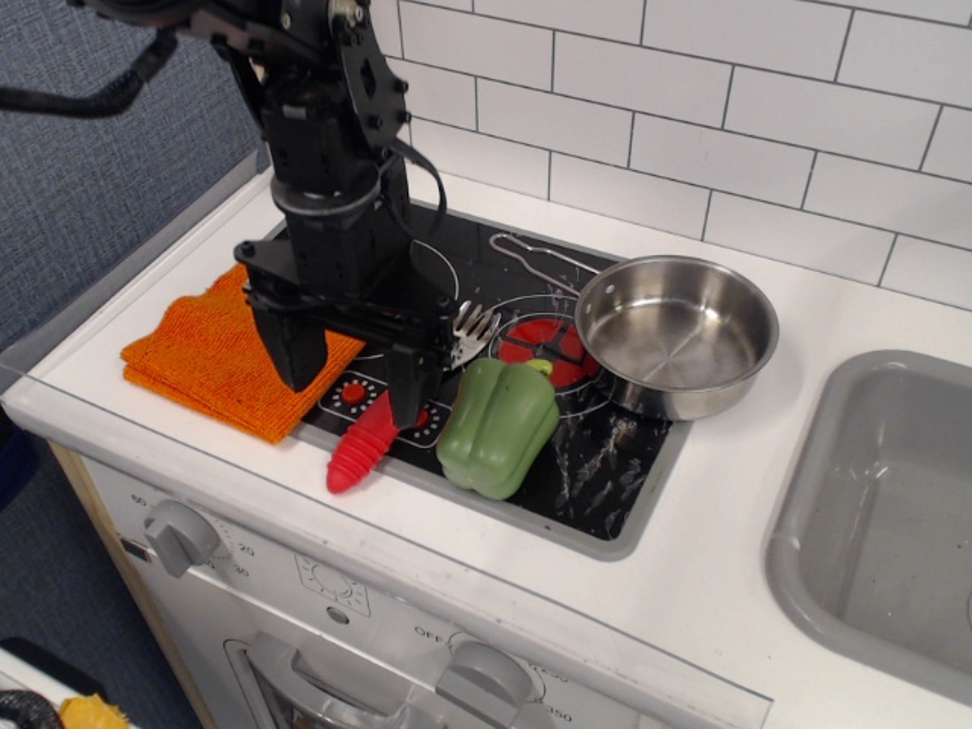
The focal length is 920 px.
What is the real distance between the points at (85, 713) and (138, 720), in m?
0.017
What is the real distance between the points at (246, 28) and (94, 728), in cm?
20.3
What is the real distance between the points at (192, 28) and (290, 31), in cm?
2.9
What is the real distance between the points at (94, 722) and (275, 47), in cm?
20.5
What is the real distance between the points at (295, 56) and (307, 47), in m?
0.012
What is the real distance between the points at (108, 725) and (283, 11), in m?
0.211
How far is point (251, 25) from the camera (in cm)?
25.7
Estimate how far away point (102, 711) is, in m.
0.269
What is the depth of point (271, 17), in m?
0.266
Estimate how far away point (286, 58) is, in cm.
29.5
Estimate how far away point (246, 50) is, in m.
0.293
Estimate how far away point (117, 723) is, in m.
0.266
